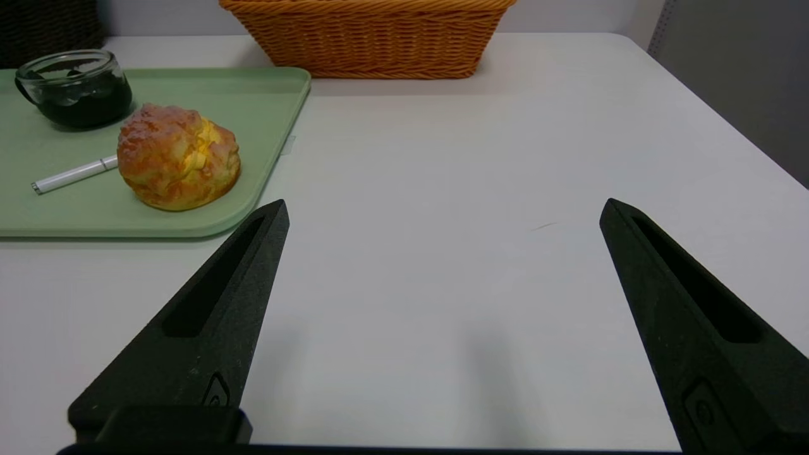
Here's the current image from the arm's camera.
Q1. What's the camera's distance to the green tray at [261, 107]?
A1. About 403 mm.

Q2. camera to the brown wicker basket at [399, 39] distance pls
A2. About 416 mm.

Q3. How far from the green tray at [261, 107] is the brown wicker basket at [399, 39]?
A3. About 154 mm.

